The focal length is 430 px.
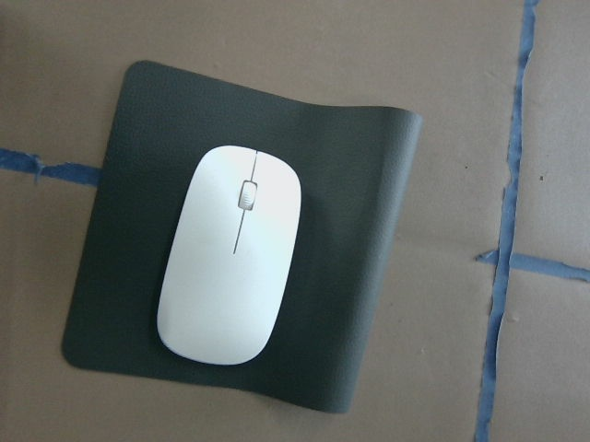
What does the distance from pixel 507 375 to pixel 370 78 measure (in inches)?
7.77

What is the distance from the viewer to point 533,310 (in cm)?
26.6

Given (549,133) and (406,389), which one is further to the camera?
(549,133)

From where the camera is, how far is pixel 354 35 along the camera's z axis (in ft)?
0.857

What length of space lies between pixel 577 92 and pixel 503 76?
58mm

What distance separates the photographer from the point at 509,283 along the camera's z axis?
0.869 feet

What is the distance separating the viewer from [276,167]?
22.6 cm

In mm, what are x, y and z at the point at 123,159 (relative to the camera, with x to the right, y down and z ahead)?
(-90, -33, 223)

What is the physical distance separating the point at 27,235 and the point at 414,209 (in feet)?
0.689

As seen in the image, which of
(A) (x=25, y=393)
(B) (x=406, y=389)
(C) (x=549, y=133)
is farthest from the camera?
(C) (x=549, y=133)

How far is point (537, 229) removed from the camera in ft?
0.900

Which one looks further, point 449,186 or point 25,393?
point 449,186

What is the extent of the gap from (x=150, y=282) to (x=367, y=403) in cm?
13.6

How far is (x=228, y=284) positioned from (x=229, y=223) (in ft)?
0.099

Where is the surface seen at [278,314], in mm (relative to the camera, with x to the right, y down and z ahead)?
(-9, 49, 232)

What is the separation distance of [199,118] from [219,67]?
0.106 feet

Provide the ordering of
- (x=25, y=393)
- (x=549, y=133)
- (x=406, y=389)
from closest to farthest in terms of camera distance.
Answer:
1. (x=25, y=393)
2. (x=406, y=389)
3. (x=549, y=133)

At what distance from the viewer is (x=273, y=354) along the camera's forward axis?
0.753 feet

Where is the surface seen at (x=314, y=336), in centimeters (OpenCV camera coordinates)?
(1.0, 6.0, 22.9)

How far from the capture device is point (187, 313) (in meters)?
0.210

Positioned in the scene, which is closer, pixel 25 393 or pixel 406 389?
pixel 25 393

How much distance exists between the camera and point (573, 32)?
0.975 ft

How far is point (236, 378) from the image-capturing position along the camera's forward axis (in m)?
0.226
